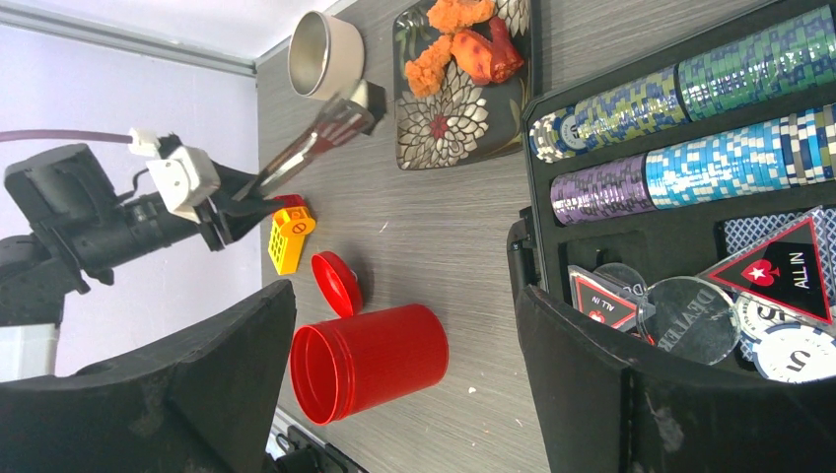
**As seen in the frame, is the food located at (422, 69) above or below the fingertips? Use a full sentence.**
In the frame, the food located at (422, 69) is above the fingertips.

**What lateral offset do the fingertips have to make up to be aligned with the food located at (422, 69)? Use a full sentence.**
Lining my fingers up with the food located at (422, 69) takes a sideways move of 15 mm to the right.

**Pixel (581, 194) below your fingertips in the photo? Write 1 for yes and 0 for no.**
0.

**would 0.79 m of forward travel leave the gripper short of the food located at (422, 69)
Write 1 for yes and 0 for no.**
0

